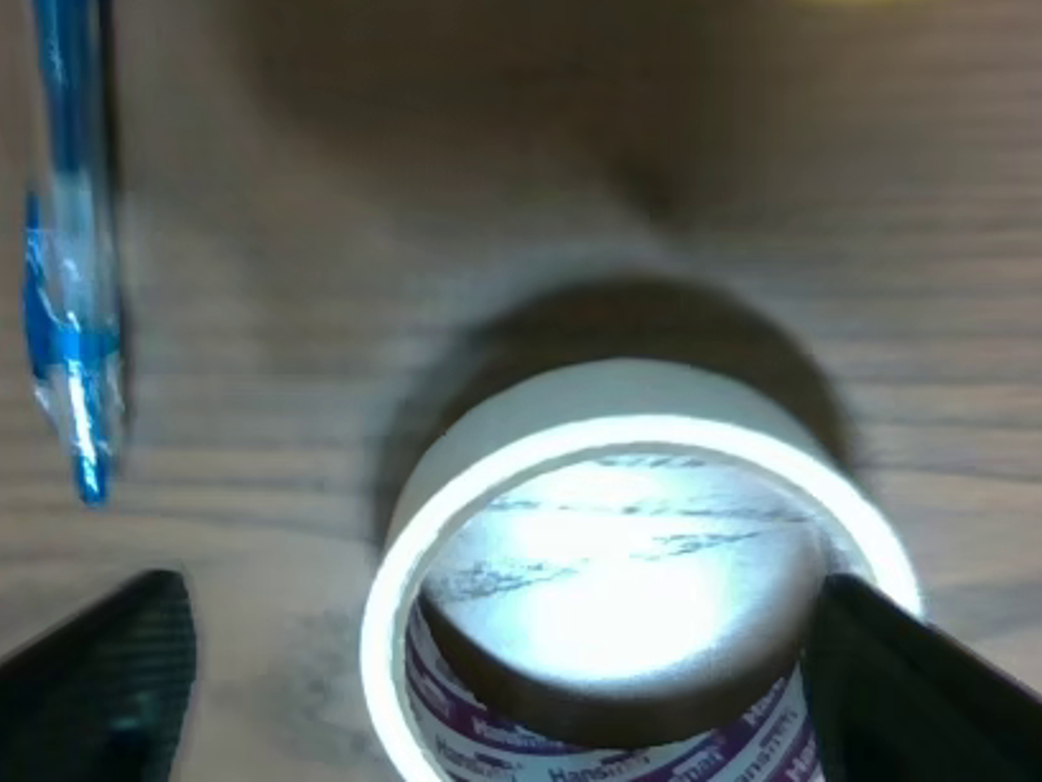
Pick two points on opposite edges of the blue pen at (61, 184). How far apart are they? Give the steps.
Actual span ≈ 1.2 cm
Edge pixels: (34, 186), (108, 183)
Span in pixels = √((108 - 34)² + (186 - 183)²) = 74 px
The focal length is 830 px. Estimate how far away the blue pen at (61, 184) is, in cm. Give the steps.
Distance = focal length × actual span / span in pixels = 830 × 1.2 / 74 = 13.5 cm
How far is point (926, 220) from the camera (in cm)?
13.7
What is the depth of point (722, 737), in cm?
16.2
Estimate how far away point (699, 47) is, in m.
0.130
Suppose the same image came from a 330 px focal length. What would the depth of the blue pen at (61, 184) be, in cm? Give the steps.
Distance = focal length × actual span / span in pixels = 330 × 1.2 / 74 = 5.4 cm
